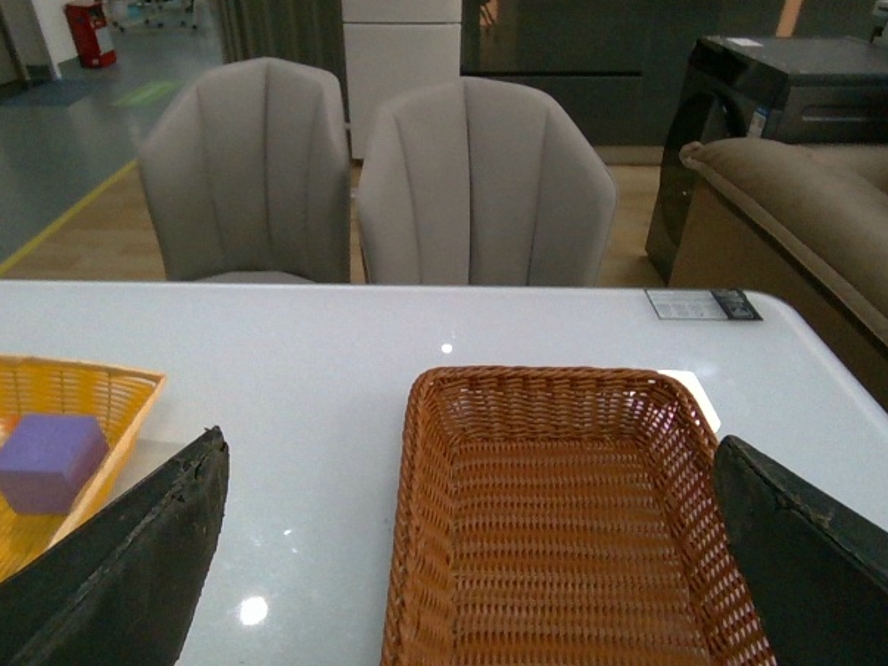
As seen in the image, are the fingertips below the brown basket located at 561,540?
no

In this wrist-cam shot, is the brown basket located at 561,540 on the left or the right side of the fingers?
right

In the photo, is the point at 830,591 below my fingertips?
yes

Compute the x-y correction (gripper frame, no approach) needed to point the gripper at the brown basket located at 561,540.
4.0 in right, then 12.3 in down

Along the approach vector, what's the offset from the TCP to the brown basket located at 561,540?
9.4 in

